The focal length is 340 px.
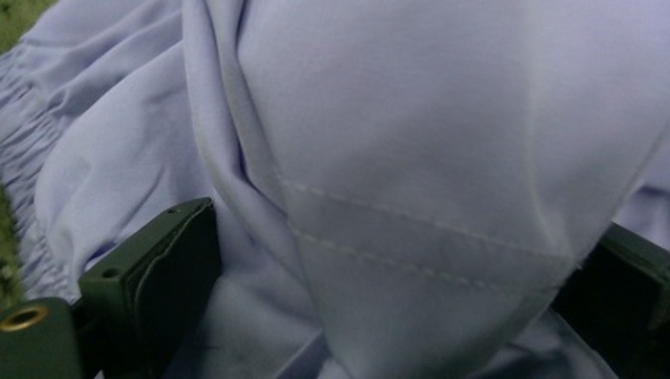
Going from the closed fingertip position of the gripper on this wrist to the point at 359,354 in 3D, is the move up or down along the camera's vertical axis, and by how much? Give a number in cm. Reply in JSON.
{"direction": "down", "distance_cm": 3.0}

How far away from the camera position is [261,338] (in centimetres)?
9.2

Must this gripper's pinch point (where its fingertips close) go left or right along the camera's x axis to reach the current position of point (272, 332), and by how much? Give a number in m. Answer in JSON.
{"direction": "left", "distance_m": 0.026}

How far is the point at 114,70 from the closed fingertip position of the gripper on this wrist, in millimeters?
99

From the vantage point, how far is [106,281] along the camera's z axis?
0.191 feet

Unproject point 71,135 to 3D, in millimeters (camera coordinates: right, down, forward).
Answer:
(-84, -18, 109)

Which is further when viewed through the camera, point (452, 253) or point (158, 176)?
point (158, 176)

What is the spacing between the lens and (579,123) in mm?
64

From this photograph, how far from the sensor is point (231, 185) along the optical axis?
87 millimetres

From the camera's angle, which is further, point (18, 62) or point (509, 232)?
point (18, 62)

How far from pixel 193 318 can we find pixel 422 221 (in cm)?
5.8

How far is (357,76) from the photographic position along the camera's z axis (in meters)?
0.06

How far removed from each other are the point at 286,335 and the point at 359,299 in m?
0.03

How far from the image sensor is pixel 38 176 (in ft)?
0.37

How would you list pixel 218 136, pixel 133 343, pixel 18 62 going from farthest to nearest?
1. pixel 18 62
2. pixel 218 136
3. pixel 133 343

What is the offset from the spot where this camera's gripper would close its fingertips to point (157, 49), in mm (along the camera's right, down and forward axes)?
(-71, -56, 5)

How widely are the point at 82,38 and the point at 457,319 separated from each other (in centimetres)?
15.2

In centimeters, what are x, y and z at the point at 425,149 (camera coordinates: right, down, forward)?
(1.7, -0.8, 6.4)

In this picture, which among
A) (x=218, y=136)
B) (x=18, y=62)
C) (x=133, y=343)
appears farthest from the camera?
(x=18, y=62)

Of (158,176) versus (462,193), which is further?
(158,176)

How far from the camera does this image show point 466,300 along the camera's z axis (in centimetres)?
6.9

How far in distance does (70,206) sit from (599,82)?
5.40 inches

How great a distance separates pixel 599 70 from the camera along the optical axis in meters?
0.07

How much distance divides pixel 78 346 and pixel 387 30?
0.07m

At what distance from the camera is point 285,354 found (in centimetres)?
9.1

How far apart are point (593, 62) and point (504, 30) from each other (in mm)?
19

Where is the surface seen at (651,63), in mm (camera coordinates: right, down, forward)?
(61, -24, 66)
